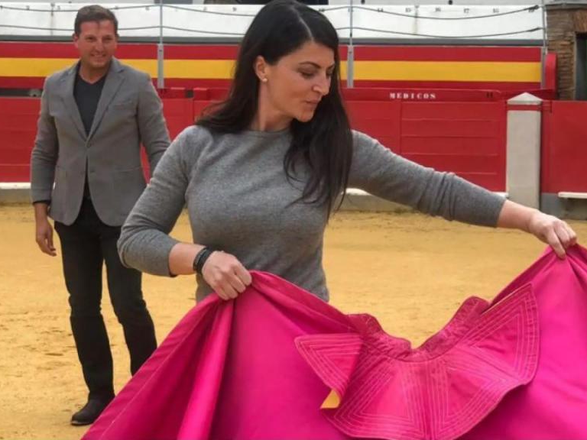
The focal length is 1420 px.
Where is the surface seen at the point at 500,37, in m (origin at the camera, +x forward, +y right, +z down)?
(15.01, 2.19, -1.94)

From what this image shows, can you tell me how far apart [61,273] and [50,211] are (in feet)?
12.5

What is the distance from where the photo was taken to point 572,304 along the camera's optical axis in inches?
104

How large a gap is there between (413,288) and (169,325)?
1665 mm

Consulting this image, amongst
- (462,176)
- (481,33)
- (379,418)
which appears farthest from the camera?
(481,33)

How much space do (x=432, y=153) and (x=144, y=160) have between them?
254cm

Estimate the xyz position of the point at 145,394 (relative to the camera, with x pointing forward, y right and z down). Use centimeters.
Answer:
(251, -26, 31)

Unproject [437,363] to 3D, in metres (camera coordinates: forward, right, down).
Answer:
(2.60, 0.26, 0.26)

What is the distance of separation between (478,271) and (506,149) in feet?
12.6

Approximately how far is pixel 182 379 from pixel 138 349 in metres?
1.90

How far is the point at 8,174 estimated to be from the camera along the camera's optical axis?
12820mm

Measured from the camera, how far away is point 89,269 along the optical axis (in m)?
4.47

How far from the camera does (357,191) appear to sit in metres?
12.1

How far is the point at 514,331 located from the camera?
2.63 metres

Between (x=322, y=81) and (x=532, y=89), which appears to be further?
(x=532, y=89)

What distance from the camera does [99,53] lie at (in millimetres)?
4353

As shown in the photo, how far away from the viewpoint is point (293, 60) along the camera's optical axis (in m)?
2.58

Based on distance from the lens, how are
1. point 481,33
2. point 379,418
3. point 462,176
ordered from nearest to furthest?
point 379,418
point 462,176
point 481,33

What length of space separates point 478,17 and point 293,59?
509 inches

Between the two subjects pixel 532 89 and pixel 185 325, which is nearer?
pixel 185 325

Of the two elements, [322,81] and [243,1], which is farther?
[243,1]

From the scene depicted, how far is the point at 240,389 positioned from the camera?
2493 mm

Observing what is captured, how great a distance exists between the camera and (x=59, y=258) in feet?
29.1
